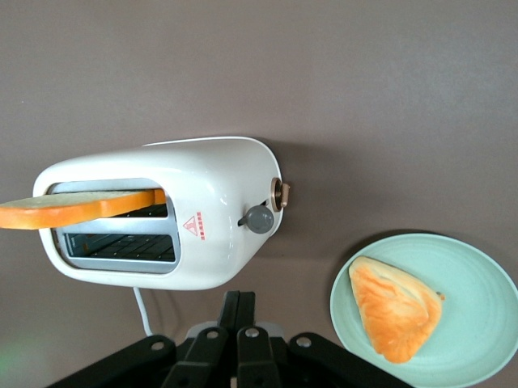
Question: Can you estimate how wide the grey toaster button at pixel column 259, row 219 actually is? Reply in plain English.
Answer: Looks like 2.4 centimeters.

Question: The cream-white toaster at pixel column 163, row 213 and the pale green plate at pixel column 486, row 276: distance? Reply in plain English.
Answer: roughly 34.2 centimeters

Question: Which is the more distant of the grey toaster button at pixel column 259, row 219 and the orange pastry at pixel column 396, row 310? Reply in plain English.
Answer: The orange pastry is further away.

